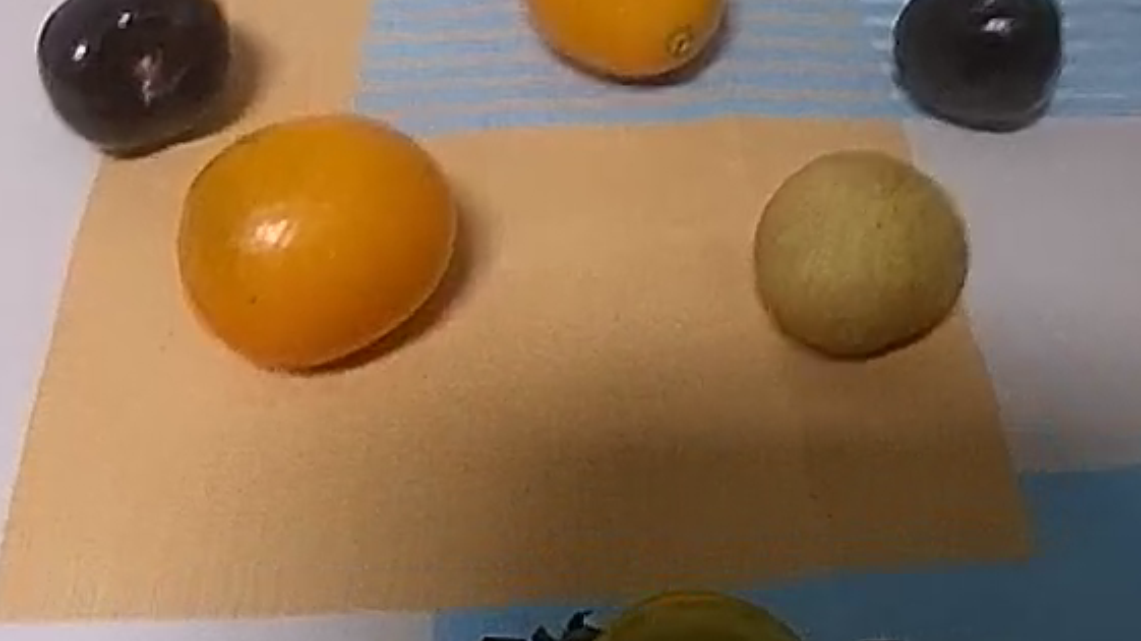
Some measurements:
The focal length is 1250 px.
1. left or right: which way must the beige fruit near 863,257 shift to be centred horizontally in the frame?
Left.
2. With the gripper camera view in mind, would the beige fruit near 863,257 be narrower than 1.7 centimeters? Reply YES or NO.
NO.
